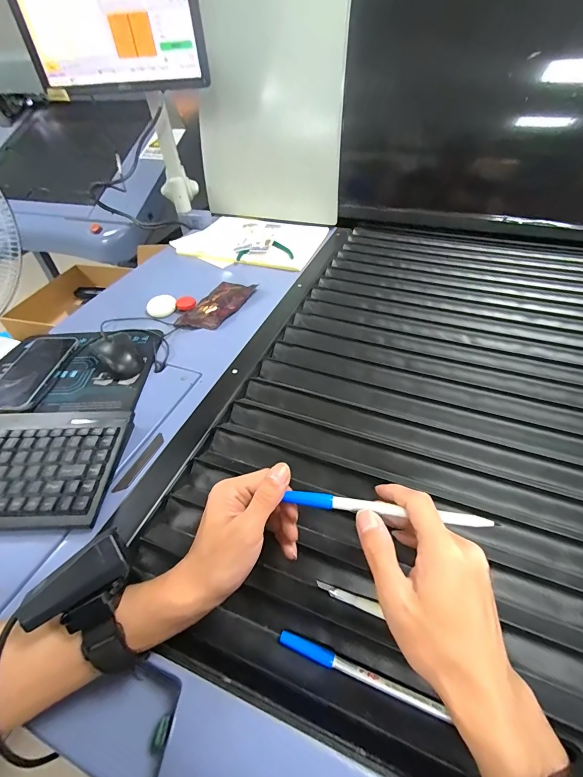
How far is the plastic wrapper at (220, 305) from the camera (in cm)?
67.0
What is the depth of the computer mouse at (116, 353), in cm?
54.2
